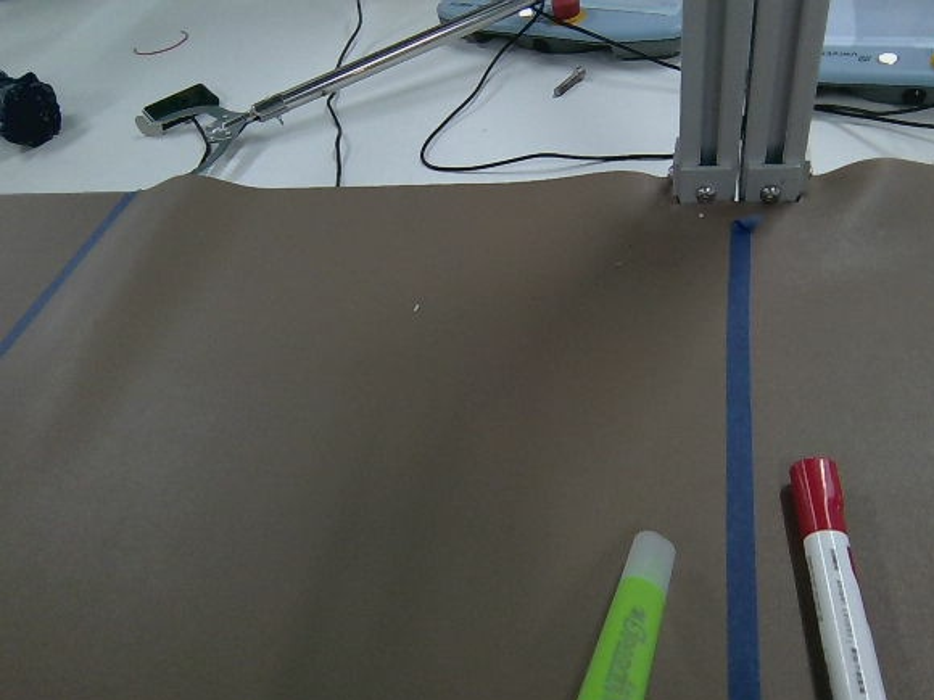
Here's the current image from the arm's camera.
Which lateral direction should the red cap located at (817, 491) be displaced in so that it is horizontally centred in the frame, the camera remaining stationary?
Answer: left
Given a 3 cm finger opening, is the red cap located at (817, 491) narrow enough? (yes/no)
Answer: yes
